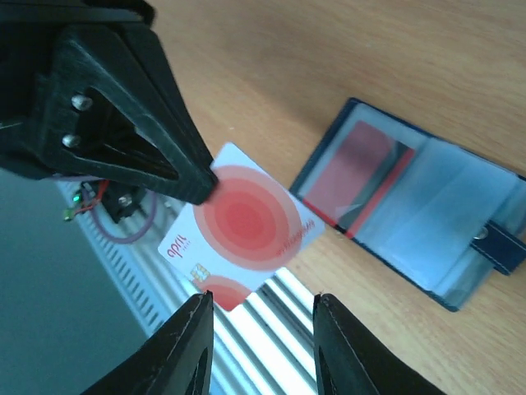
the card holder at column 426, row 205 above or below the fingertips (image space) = Above.
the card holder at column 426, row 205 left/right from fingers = Right: 12 centimetres.
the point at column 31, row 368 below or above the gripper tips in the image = Below.
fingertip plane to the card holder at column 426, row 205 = 13 centimetres.
